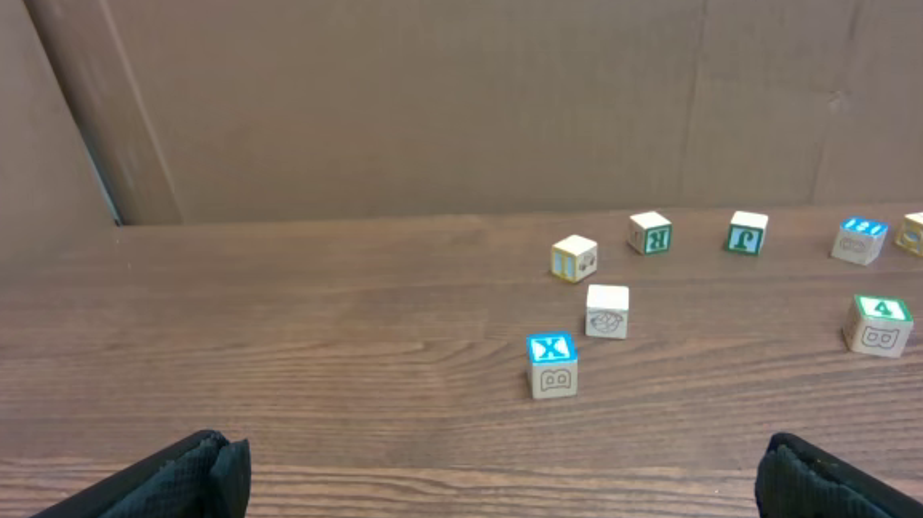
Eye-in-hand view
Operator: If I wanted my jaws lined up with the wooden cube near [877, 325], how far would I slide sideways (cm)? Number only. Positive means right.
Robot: +27.0
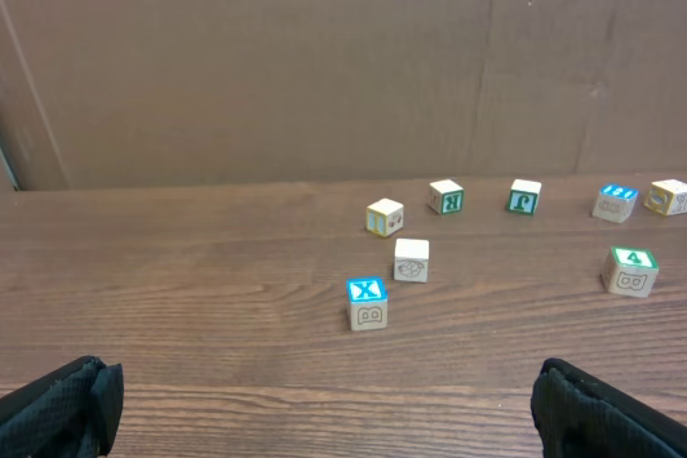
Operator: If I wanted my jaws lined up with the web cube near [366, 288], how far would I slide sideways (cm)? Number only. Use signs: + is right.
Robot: +4.5
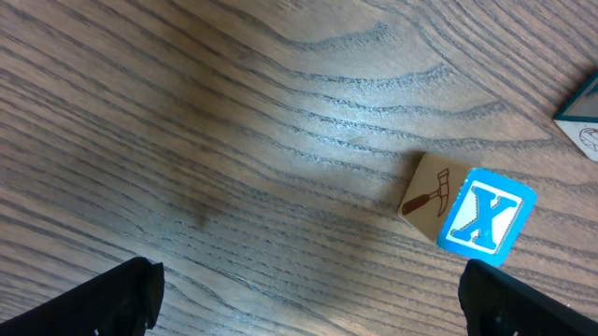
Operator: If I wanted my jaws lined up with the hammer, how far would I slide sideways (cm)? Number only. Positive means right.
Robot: +4.8
